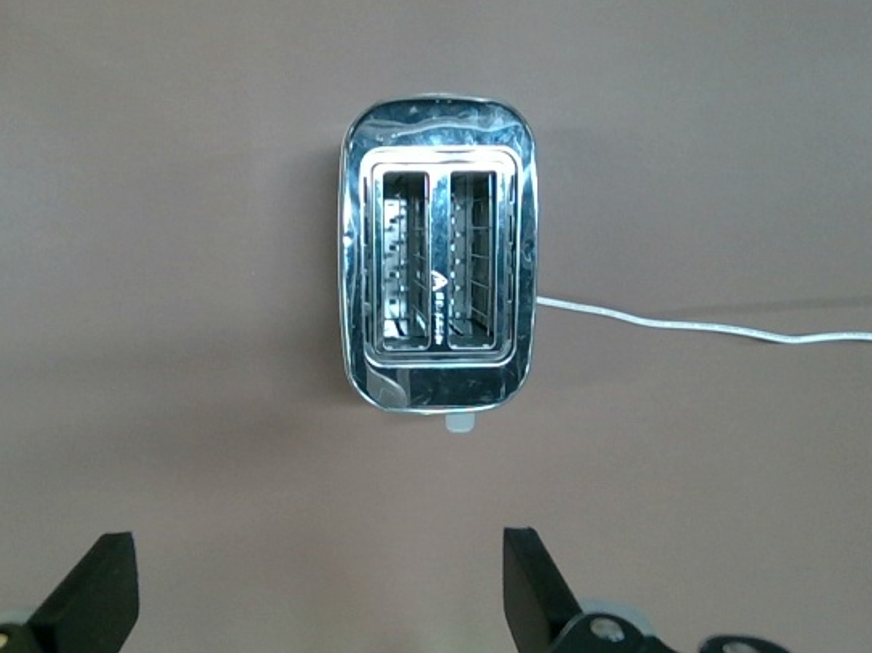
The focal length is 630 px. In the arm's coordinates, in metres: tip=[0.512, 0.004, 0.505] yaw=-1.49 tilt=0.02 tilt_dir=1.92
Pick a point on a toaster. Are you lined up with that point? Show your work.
Toaster: pixel (438, 168)
Where the gripper would land: (349, 339)
Error right in the picture ≈ 0.070 m
Error up in the picture ≈ 0.132 m
Picture right, in the arm's axes = (cos(yaw), sin(yaw)) = (cos(-1.49), sin(-1.49)) = (0.081, -0.997)
Picture up, in the arm's axes = (-sin(yaw), cos(yaw)) = (0.997, 0.081)
Move = error right × picture right + error up × picture up = 0.070 × (0.081, -0.997) + 0.132 × (0.997, 0.081) = (0.137, -0.059) m
Target = tip + move = (0.512, 0.004) + (0.137, -0.059) = (0.649, -0.055) m
Distance to move = √(0.137² + (-0.059)²) = 0.149 m
Lined up (within 0.02 m)? 0.149 ≥ 0.02, so no
